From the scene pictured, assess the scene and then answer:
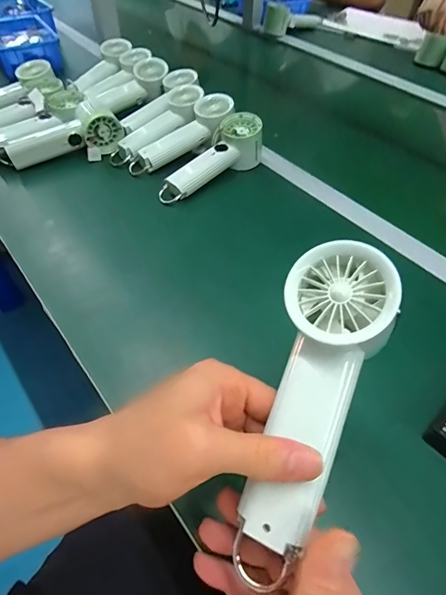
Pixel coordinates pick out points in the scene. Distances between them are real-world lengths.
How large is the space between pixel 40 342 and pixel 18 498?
133.3cm

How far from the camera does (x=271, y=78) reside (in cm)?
109.3

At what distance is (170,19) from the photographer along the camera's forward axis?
1.62 metres

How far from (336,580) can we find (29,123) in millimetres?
699

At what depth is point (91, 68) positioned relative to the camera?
2.462ft

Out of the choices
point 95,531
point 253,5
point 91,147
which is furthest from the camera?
point 253,5

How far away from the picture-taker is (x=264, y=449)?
192mm

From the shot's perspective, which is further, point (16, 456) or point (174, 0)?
point (174, 0)

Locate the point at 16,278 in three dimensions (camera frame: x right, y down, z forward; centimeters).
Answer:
(-75.4, -6.9, 133.1)

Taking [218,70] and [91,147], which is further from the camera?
[218,70]

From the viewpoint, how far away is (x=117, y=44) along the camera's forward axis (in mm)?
775

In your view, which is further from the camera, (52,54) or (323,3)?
(323,3)

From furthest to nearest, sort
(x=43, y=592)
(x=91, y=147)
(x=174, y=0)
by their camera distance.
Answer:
1. (x=174, y=0)
2. (x=91, y=147)
3. (x=43, y=592)

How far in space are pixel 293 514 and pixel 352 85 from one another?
45.96 inches

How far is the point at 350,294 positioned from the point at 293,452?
3.64 inches

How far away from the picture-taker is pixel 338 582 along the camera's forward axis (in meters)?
0.17

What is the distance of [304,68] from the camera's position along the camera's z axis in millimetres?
1062

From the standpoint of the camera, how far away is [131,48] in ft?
2.54

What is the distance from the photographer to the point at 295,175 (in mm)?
600

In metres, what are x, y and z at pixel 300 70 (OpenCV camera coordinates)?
(0.228, -0.664, 1.068)

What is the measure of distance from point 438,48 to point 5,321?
1.56 meters

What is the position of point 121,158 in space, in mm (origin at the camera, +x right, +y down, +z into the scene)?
(-165, -225, 592)

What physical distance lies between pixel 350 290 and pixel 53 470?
7.94 inches
